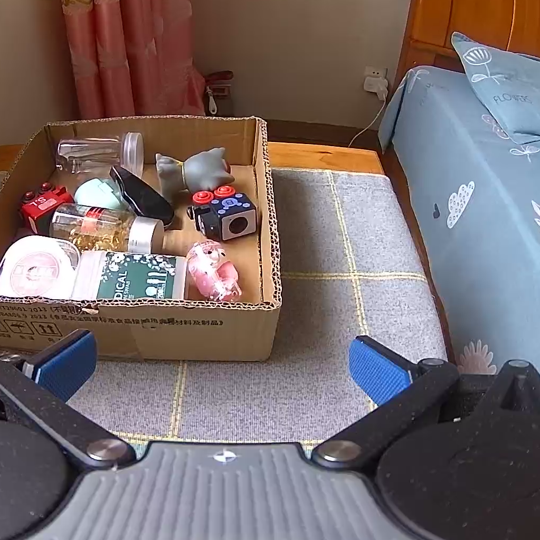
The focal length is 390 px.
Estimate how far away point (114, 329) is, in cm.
25.9
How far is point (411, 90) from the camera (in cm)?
106.5
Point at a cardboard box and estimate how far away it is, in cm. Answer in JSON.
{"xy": [142, 329], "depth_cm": 25.8}
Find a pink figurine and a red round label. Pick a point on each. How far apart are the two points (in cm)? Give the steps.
Pink figurine: pixel (212, 272), depth ≈ 30.4 cm
Red round label: pixel (33, 277), depth ≈ 28.1 cm
Difference in the image plane ≈ 14.0 cm
Depth difference = 30.4 - 28.1 = 2.3 cm
Distance = √(difference in the image plane² + depth difference²) = √(14.0² + 2.3²) = 14.2 cm
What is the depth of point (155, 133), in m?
0.424
